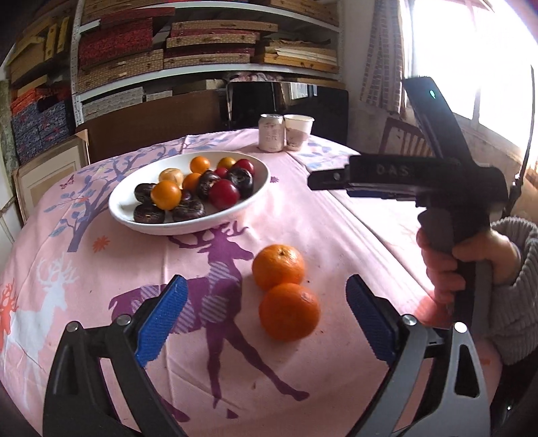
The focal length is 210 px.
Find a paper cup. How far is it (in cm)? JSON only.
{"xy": [298, 125], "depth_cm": 45.0}
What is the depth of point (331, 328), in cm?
15.0
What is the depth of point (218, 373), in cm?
11.9
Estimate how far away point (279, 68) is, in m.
1.123
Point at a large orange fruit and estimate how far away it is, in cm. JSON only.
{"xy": [290, 310], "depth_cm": 12.9}
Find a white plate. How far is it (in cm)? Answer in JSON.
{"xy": [122, 202], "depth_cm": 26.5}
